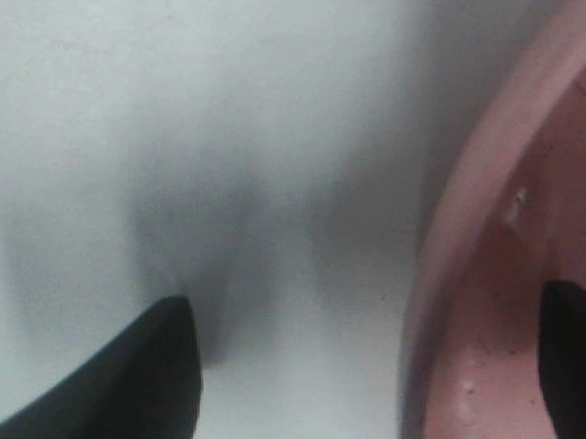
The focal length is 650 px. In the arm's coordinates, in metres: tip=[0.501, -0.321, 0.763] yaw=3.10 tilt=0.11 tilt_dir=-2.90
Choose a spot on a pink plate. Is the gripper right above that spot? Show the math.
Pink plate: pixel (467, 189)
Spot straight below the gripper: (356, 324)
Error right in the image ≈ 0.020 m
Error up in the image ≈ 0.027 m
Image right, in the arm's axes = (cos(yaw), sin(yaw)) = (cos(3.10), sin(3.10)) = (-0.999, 0.042)
Image up, in the arm's axes = (-sin(yaw), cos(yaw)) = (-0.042, -0.999)
Move = error right * image right + error up * image up = 0.020 * (-0.999, 0.042) + 0.027 * (-0.042, -0.999) = (-0.021, -0.026) m
Target = tip + move = (0.501, -0.321) + (-0.021, -0.026) = (0.480, -0.347) m
Distance to move = sqrt((-0.021)^2 + (-0.026)^2) = 0.033 m
Lined up (within 0.02 m)? 0.033 >= 0.02, so no
